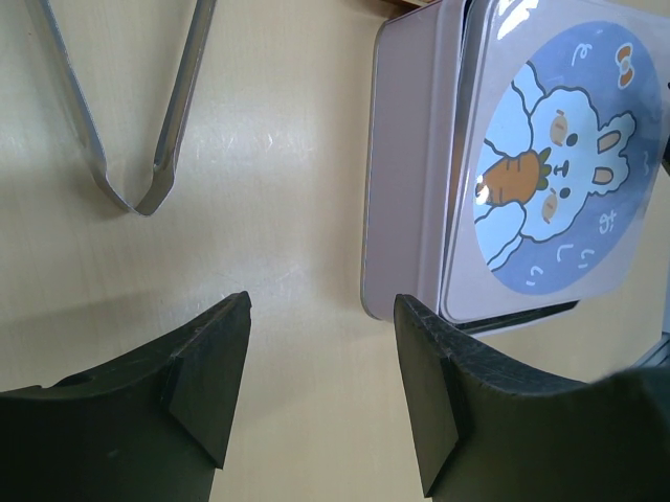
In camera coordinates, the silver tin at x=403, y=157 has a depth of 22 cm.
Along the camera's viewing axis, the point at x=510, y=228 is 23 cm out.
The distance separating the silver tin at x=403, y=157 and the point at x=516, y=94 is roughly 7 cm.
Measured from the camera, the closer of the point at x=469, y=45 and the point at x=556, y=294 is the point at x=469, y=45.
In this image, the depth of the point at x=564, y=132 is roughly 23 cm.
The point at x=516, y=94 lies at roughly 21 cm from the camera.
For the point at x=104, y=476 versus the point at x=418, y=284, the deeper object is the point at x=418, y=284.
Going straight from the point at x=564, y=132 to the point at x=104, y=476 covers 26 cm.
